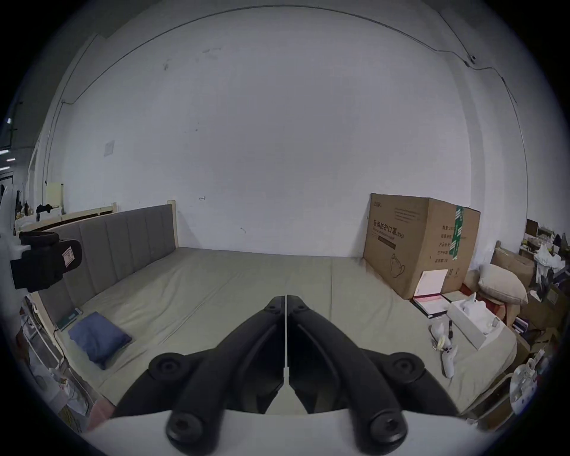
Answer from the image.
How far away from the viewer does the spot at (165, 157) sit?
1093 mm

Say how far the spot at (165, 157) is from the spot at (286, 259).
1285 mm

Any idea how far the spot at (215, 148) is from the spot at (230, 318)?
1110 mm

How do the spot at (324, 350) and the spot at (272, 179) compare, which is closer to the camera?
The spot at (324, 350)

